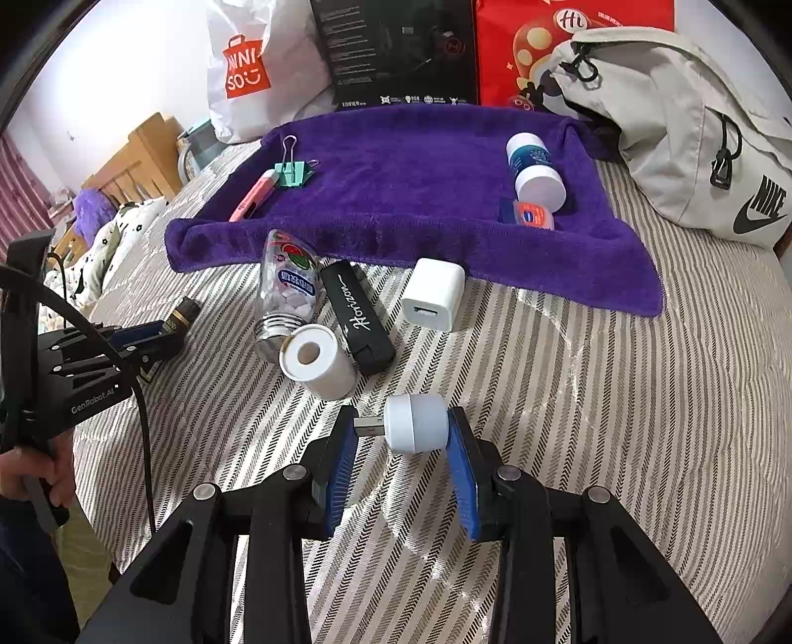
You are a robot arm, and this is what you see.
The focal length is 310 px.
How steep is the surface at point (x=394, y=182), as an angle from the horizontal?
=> 1 degree
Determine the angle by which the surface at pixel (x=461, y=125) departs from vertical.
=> 30 degrees
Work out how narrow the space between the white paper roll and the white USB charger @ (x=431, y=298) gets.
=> 3.6 centimetres
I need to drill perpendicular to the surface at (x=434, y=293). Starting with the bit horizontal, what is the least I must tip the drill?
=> 88 degrees
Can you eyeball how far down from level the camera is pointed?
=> 56 degrees
